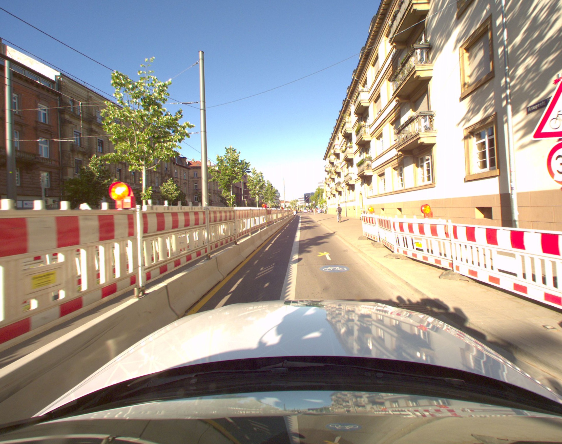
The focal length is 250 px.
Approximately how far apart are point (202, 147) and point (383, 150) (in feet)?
43.2

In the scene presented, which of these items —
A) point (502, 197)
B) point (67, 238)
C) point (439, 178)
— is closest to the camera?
point (67, 238)

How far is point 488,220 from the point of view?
794 cm

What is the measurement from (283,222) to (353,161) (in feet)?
39.1

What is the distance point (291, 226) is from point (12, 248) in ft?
63.3

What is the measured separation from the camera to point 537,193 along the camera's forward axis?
6.08 metres

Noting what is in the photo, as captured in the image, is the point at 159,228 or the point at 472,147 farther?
the point at 472,147

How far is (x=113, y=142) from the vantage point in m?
8.40

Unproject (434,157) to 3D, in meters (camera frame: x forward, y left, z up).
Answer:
(11.12, -7.43, 3.08)

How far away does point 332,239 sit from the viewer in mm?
11451

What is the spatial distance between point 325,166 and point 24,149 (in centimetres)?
4956

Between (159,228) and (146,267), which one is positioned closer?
(146,267)

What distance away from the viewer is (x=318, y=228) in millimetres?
18247

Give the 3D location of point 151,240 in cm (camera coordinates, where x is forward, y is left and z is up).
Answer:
(338, 167, -24)

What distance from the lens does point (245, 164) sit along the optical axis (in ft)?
56.5

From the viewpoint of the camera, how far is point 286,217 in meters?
30.0

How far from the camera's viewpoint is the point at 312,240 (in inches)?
449

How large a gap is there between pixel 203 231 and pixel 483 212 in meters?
9.75

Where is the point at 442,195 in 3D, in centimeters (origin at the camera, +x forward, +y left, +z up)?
(1071, -748, 118)

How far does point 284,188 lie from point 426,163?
52.1 meters

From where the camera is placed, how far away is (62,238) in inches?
89.1

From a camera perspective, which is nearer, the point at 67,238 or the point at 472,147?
the point at 67,238

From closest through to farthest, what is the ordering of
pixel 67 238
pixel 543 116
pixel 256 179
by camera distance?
pixel 67 238, pixel 543 116, pixel 256 179
